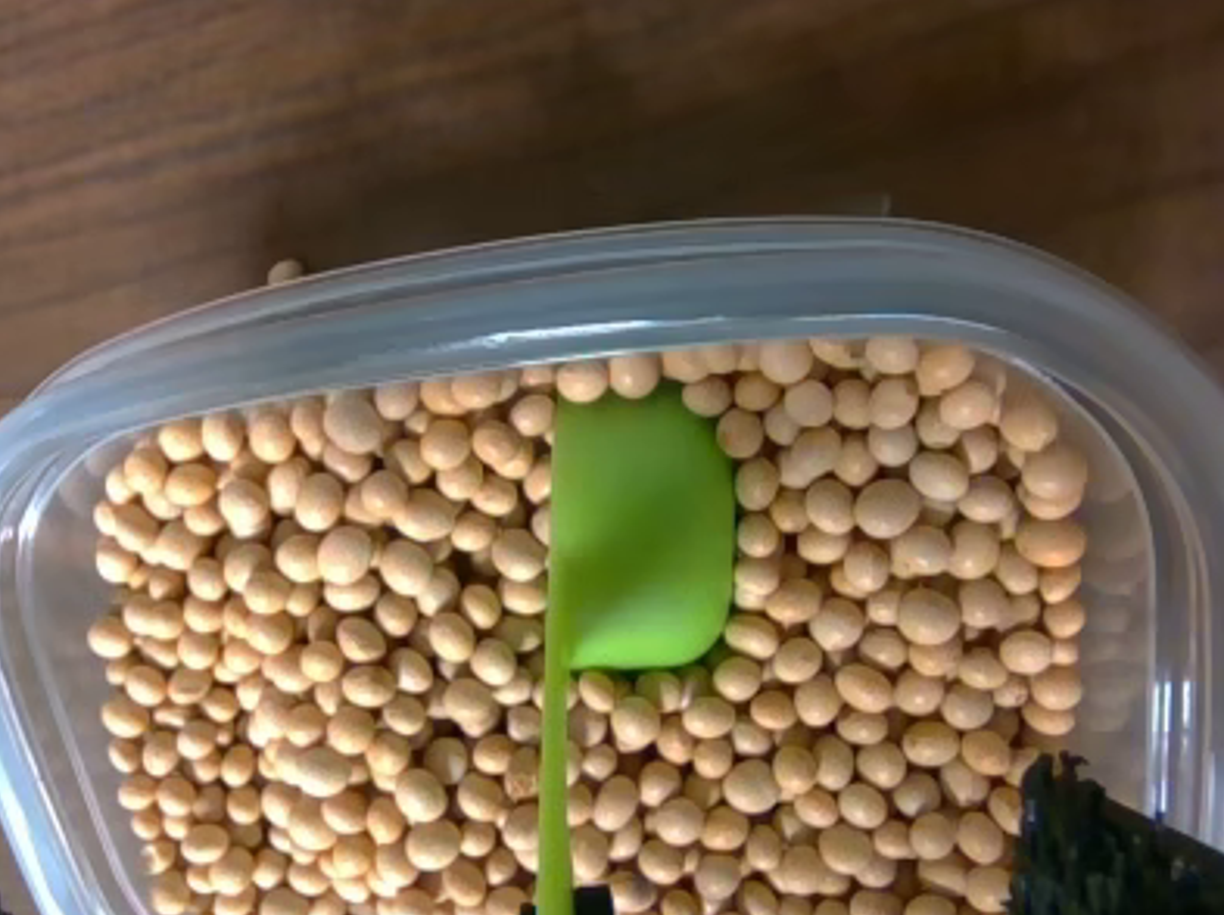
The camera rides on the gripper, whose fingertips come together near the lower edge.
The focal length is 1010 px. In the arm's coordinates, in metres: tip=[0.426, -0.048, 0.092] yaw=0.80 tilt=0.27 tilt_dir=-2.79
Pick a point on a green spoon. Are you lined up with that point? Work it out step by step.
Green spoon: at (646, 515)
Spot straight below the gripper: (564, 677)
Gap right in the picture ≈ 0.010 m
Gap up in the picture ≈ 0.025 m
Picture right, in the arm's axes = (cos(yaw), sin(yaw)) = (cos(0.80), sin(0.80)) = (0.697, 0.717)
Picture up, in the arm's axes = (-sin(yaw), cos(yaw)) = (-0.717, 0.697)
Move = gap right × picture right + gap up × picture up = 0.010 × (0.697, 0.717) + 0.025 × (-0.717, 0.697) = (-0.011, 0.025) m
Target = tip + move = (0.426, -0.048) + (-0.011, 0.025) = (0.415, -0.023) m
Length of the move = √((-0.011)² + 0.025²) = 0.027 m
Lined up (within 0.02 m)? 0.027 ≥ 0.02, so no
